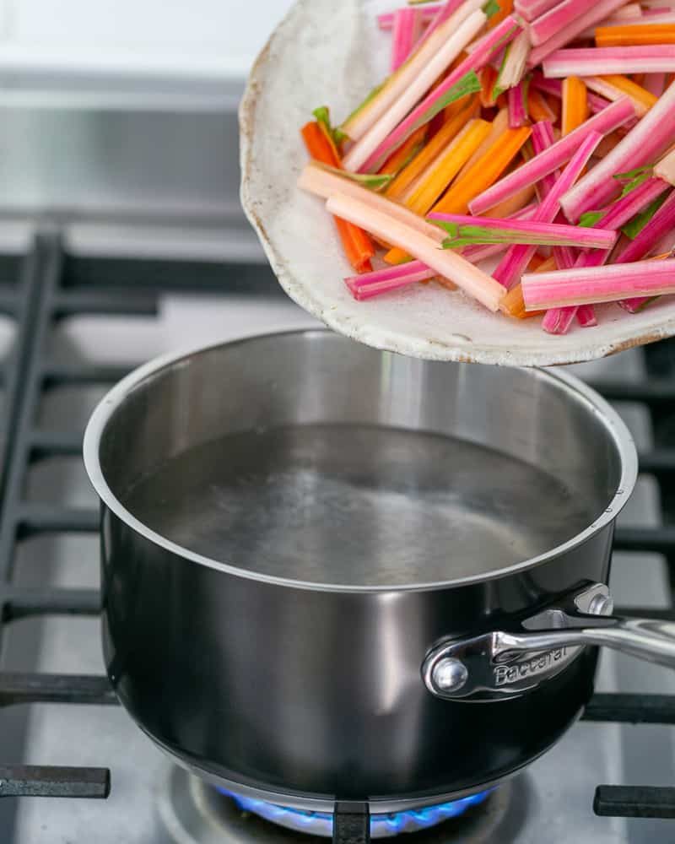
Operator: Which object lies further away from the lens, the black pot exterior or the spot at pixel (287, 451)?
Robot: The spot at pixel (287, 451).
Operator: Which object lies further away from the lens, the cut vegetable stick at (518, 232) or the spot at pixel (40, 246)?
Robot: The spot at pixel (40, 246).
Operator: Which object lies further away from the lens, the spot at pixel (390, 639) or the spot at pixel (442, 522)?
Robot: The spot at pixel (442, 522).
